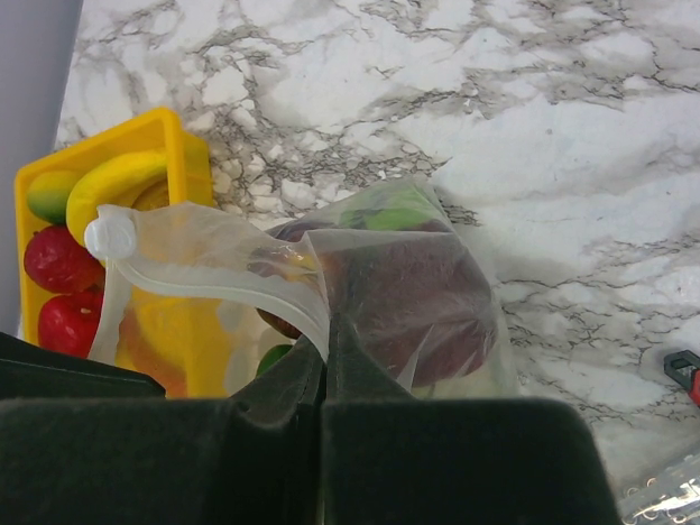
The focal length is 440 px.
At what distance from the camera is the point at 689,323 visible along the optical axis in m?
0.276

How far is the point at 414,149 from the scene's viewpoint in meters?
0.359

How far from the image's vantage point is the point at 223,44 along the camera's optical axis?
1.475 ft

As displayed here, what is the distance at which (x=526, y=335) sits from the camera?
31.7cm

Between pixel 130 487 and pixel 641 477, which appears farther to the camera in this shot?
pixel 641 477

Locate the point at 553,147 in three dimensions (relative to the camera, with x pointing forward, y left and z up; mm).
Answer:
(314, -146, 82)

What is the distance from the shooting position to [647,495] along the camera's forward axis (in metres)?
0.271

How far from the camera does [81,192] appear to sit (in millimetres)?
426

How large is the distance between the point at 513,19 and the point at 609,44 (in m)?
0.071

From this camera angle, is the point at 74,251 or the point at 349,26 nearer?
the point at 349,26

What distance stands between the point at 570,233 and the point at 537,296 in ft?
0.162

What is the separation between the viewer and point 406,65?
364mm

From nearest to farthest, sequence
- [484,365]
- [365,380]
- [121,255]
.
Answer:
[365,380], [121,255], [484,365]

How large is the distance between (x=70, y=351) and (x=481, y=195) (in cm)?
42.6

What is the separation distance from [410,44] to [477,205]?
148 mm

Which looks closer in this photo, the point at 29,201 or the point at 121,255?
the point at 121,255

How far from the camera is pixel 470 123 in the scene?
340mm

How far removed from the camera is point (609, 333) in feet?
0.968

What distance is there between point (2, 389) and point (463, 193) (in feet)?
0.978

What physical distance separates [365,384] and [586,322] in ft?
0.884

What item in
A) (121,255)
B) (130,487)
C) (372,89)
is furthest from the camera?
(372,89)

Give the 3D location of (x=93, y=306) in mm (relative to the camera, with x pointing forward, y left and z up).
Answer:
(472, 277, -48)

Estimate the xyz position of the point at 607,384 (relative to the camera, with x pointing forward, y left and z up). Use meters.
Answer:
(0.294, -0.174, -0.082)
